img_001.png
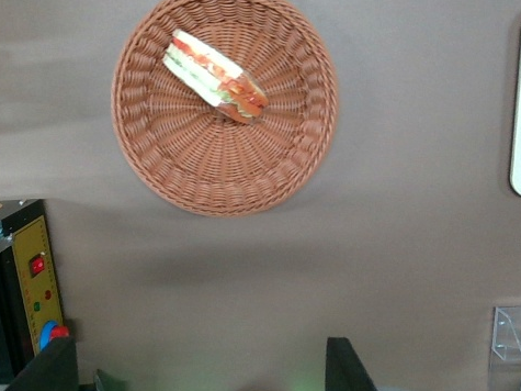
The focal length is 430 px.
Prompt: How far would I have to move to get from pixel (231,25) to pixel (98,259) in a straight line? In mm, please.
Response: 398

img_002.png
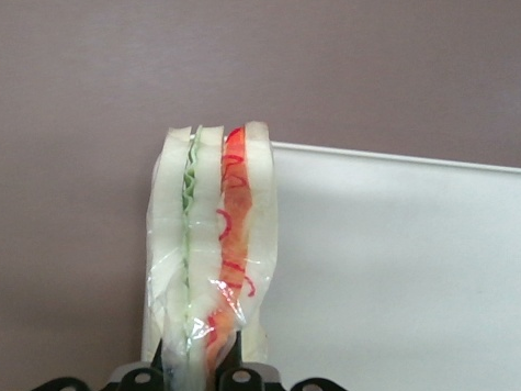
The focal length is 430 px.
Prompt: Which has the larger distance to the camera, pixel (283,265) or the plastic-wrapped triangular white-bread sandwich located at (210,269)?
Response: pixel (283,265)

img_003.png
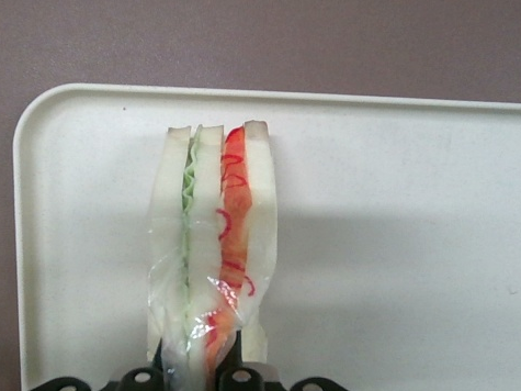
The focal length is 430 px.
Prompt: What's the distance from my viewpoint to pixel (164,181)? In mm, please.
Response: 177

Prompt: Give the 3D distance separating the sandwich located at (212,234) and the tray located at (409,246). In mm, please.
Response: 137

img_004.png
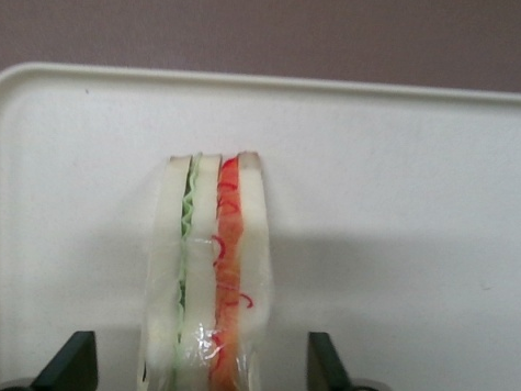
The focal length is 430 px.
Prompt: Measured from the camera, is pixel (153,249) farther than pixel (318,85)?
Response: no

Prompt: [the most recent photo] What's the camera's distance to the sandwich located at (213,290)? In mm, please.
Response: 164

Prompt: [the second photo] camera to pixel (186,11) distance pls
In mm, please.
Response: 311

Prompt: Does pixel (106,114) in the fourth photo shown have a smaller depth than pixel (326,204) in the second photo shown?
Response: yes

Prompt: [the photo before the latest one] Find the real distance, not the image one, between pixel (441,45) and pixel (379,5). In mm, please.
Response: 41

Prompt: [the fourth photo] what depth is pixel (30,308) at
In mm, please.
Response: 219

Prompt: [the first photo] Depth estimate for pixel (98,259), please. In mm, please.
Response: 649

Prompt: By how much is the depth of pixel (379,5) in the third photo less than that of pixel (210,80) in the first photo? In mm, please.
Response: 248

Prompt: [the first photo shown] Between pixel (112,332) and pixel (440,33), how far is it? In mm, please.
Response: 664

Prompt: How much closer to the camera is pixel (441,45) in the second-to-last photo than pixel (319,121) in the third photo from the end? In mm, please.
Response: 93

